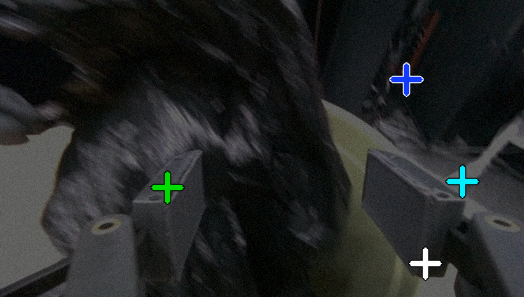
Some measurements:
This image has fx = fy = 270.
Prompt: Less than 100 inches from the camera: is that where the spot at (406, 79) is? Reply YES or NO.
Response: YES

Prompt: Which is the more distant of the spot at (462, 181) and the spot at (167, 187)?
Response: the spot at (462, 181)

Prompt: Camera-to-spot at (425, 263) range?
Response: around 2.9 inches

